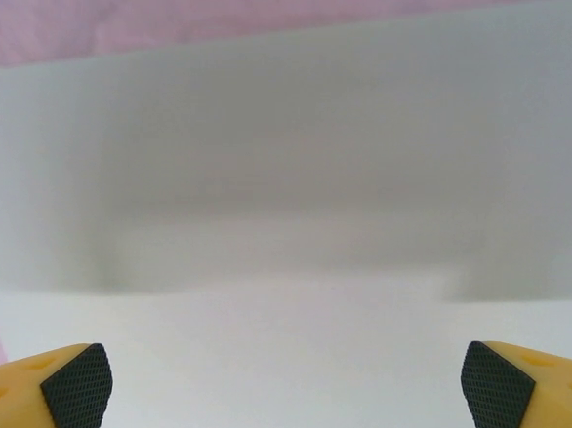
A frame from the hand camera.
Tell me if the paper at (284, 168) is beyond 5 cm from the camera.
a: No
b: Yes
b: Yes
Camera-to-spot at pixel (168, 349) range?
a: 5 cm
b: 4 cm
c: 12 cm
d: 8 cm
c: 12 cm
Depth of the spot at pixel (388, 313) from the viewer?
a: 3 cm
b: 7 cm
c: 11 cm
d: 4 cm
c: 11 cm
